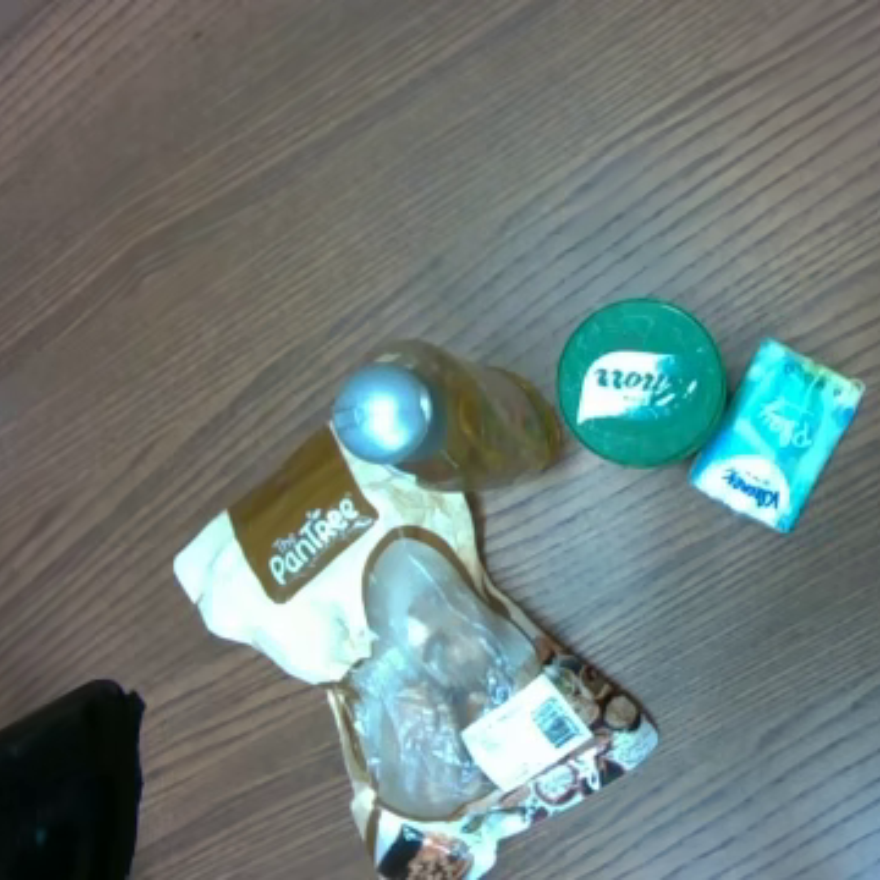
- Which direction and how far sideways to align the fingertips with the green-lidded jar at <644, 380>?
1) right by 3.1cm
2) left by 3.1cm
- 1)
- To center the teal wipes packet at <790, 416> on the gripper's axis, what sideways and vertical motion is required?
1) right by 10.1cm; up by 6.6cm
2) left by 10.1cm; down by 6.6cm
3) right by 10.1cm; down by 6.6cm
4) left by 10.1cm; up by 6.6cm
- 3)
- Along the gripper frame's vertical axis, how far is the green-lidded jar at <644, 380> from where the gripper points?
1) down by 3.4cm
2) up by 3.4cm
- 1)
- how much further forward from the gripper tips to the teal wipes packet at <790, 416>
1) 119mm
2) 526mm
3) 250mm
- 3)
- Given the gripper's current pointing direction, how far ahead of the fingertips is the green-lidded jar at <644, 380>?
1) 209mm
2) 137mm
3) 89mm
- 1)
